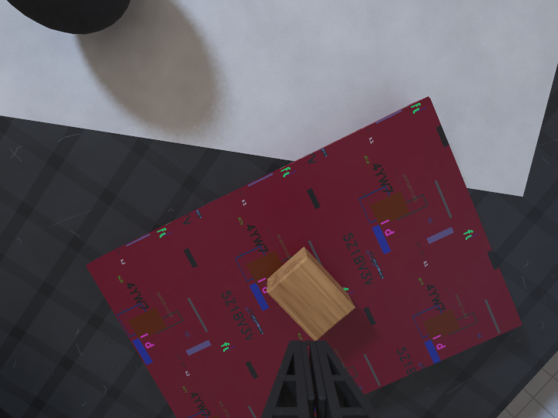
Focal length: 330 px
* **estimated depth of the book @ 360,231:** 213 millimetres
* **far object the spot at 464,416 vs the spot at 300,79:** the spot at 464,416
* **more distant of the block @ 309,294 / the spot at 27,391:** the spot at 27,391
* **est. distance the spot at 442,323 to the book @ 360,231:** 85 millimetres
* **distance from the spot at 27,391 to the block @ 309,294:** 237 millimetres
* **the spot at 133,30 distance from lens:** 217 millimetres
